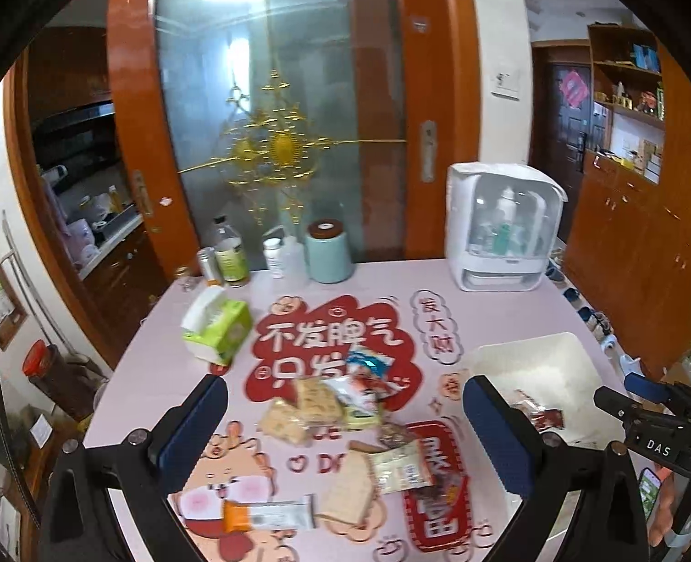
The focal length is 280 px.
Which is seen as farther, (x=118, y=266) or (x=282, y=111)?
(x=118, y=266)

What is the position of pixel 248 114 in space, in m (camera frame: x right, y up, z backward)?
(-0.233, 0.410, -0.572)

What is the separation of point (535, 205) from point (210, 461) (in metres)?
0.796

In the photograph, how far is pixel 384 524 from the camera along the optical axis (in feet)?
0.873

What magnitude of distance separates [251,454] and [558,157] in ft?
11.196

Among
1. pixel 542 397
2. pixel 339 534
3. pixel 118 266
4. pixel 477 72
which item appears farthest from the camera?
pixel 118 266

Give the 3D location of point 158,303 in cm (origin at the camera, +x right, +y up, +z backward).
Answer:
(-55.2, -5.9, -70.0)

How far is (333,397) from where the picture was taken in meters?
0.406

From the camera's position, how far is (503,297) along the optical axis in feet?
2.033

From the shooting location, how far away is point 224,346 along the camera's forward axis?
0.501 metres

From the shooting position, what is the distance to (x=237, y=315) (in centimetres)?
53.8

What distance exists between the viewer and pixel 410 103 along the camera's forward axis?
22.08 inches

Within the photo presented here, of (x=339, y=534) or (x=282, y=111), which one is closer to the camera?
(x=339, y=534)

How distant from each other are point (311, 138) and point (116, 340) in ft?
4.585

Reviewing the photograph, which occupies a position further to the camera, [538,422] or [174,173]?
[174,173]

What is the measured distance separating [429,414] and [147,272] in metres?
1.786

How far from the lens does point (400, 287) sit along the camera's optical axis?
679 millimetres

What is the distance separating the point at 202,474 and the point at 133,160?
806 millimetres

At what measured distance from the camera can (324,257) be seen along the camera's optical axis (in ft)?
2.180

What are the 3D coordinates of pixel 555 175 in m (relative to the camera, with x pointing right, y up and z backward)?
(2.264, 1.182, -2.279)

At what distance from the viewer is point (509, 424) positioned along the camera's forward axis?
70 millimetres

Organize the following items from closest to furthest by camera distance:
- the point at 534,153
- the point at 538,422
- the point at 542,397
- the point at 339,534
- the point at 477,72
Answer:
the point at 339,534 → the point at 538,422 → the point at 542,397 → the point at 477,72 → the point at 534,153

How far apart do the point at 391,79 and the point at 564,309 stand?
0.705 m
